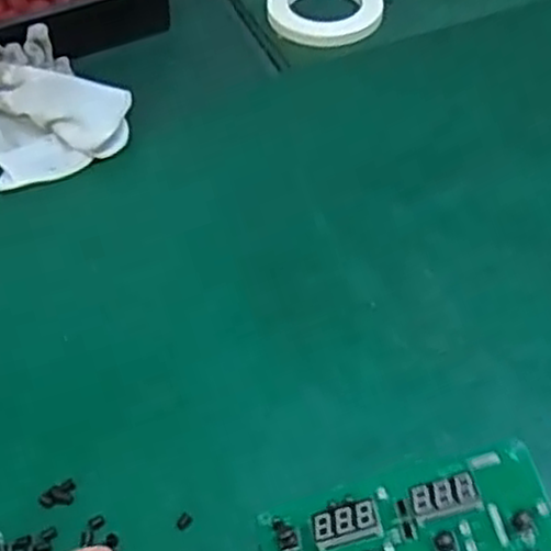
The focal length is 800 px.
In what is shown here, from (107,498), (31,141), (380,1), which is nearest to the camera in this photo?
(107,498)

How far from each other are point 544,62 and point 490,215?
212mm

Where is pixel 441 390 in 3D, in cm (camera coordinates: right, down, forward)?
(11.3, 7.8, 54.1)

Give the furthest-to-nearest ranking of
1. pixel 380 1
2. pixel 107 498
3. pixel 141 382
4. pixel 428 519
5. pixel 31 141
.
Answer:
1. pixel 380 1
2. pixel 31 141
3. pixel 141 382
4. pixel 107 498
5. pixel 428 519

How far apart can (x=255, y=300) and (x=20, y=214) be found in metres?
0.244

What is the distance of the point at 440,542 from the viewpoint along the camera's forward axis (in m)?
0.433

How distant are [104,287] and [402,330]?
230 mm

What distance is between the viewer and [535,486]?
1.463ft

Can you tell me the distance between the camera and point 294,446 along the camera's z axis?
519 mm

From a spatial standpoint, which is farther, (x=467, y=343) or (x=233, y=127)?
(x=233, y=127)

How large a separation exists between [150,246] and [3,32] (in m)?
0.283

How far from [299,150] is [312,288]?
16.5 centimetres

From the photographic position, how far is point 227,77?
2.616ft

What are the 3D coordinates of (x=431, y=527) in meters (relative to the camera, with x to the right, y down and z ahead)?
(0.088, 0.142, 0.445)

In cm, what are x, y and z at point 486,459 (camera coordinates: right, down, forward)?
(12.4, 10.8, 46.7)

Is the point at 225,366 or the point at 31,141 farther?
the point at 31,141

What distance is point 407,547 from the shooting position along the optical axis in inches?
17.53

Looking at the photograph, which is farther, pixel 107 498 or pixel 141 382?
pixel 141 382

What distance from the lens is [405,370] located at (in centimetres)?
55.0

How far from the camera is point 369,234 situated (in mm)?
642

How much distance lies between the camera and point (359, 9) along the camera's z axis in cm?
84.1

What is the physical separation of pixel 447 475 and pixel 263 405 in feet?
0.442

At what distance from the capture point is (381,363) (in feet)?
1.818
